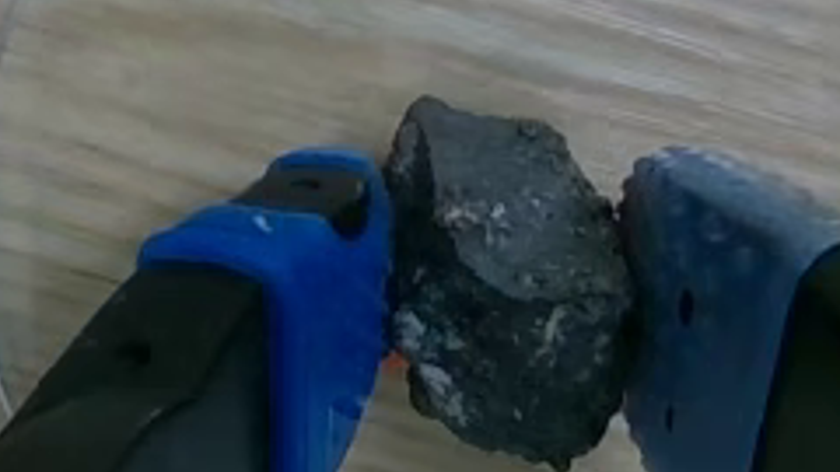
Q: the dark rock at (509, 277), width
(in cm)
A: 2.3
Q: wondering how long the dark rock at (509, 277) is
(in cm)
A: 3.4
